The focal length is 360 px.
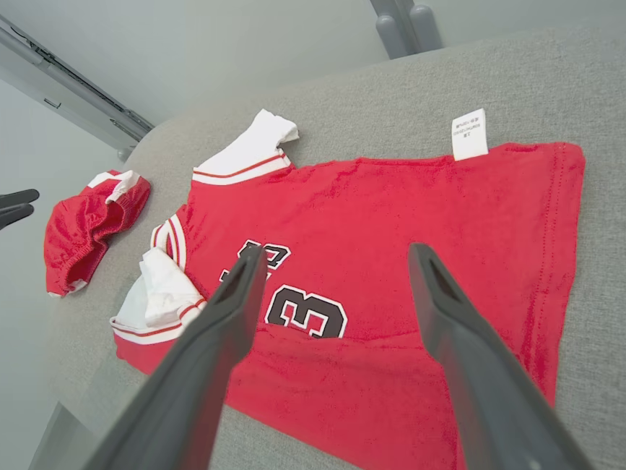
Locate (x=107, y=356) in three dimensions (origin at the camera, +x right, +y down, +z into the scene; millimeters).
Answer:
(-269, 158, 470)

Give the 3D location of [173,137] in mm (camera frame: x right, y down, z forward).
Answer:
(-246, -172, 632)

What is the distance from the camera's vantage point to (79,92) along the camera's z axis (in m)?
1.087

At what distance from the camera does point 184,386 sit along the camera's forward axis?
0.067m

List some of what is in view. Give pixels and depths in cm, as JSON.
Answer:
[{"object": "garment", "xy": [411, 222], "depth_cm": 28.4}]

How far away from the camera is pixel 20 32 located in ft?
3.348

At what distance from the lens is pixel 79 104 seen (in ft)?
3.320

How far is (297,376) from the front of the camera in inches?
11.06

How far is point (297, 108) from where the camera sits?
1.508 feet

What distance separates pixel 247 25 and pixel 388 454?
838 mm

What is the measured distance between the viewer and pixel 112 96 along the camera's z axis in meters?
1.221

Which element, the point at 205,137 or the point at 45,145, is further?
the point at 45,145

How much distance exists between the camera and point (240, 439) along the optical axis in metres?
0.307

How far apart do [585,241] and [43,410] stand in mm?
1368

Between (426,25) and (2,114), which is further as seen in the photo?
(2,114)

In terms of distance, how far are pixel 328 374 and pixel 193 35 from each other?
0.880m

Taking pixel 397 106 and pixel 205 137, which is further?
pixel 205 137

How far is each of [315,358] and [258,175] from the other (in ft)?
0.687
